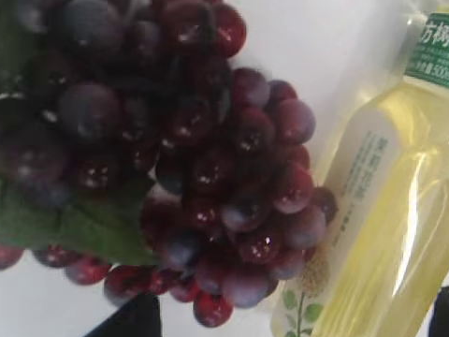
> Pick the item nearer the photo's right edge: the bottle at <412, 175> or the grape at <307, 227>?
the bottle
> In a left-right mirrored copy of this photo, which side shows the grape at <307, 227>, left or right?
left
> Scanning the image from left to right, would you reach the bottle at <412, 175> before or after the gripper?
after
